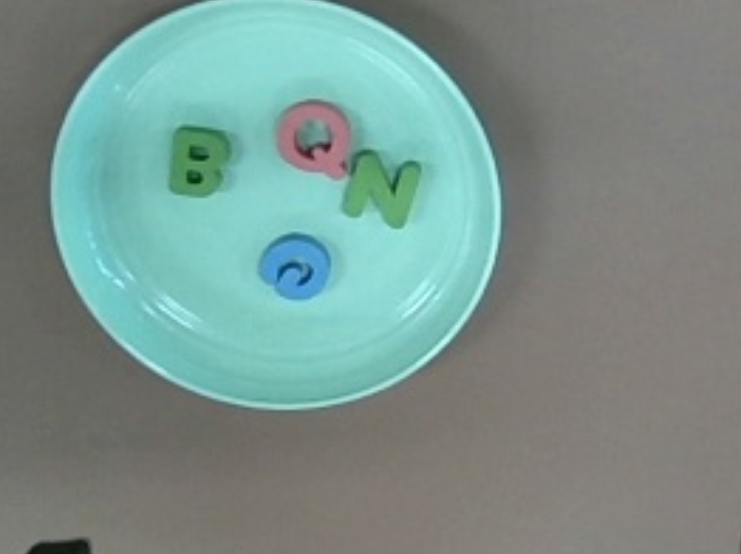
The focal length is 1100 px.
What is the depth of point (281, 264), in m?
0.511
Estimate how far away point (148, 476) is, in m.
0.557
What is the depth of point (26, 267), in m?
0.518
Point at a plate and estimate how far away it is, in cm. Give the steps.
Position in the image: (278, 193)
Edge pixels: (52, 202), (499, 202)
Size in the image = 499 - 52 = 447 px
Real size ≈ 19.6 cm
Distance from the camera = focal length · real size / size in the image = 1100 · 19.6 / 447 = 48.2 cm
